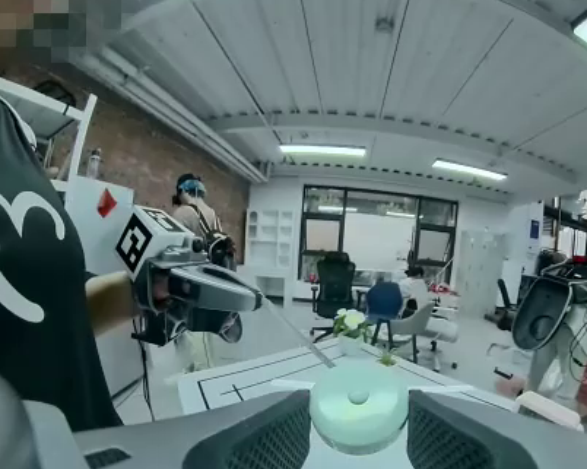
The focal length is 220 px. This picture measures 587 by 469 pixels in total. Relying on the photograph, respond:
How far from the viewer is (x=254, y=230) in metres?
4.625

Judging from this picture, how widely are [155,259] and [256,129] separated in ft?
10.459

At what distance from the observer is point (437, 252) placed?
4.013 m

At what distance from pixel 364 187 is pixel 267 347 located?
3545 millimetres

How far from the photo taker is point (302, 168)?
15.464 feet

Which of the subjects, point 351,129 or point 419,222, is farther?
point 419,222

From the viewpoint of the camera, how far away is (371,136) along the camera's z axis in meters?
3.142

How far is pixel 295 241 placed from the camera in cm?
460.8

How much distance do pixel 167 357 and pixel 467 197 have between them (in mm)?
5691

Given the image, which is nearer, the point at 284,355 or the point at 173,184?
the point at 284,355

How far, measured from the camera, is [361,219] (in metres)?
4.471

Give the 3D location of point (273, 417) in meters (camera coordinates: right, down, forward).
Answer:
(-0.013, 0.074, 0.075)

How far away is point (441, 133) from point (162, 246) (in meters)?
3.276

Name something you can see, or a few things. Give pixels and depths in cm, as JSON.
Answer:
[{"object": "case", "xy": [358, 422], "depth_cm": 7.7}]

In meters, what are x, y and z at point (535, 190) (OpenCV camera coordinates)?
(4.596, -1.207, 2.783)

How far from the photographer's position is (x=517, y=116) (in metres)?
1.607

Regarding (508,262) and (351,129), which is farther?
(508,262)

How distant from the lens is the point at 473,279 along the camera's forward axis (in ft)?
10.883
